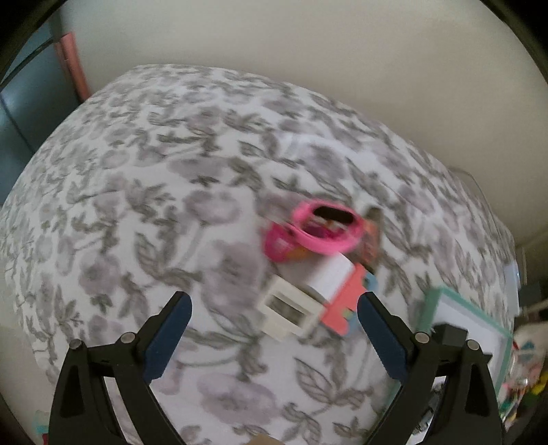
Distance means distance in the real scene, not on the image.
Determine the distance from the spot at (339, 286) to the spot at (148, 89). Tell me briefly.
~0.551 m

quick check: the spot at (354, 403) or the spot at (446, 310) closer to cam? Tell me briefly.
The spot at (354, 403), by the look of it.

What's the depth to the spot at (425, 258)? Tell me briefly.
Close to 0.226 m.

